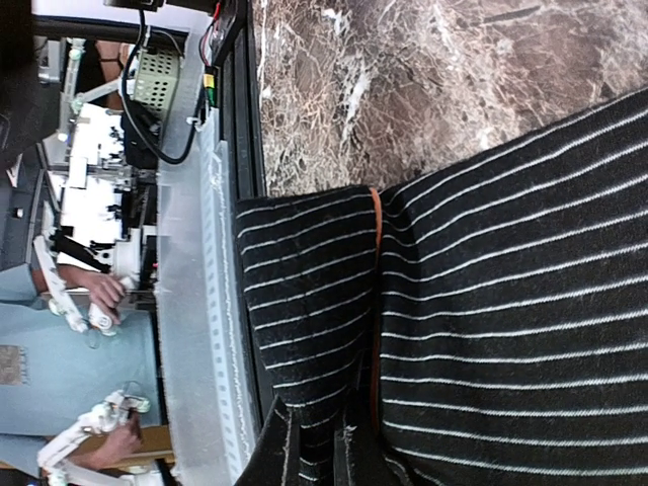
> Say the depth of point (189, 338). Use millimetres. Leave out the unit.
341
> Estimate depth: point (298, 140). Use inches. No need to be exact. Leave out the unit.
6
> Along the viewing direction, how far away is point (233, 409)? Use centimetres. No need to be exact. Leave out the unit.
22
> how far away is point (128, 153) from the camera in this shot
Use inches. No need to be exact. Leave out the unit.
25
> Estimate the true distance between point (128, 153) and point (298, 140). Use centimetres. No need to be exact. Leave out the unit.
63
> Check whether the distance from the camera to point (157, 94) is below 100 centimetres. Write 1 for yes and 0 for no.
1
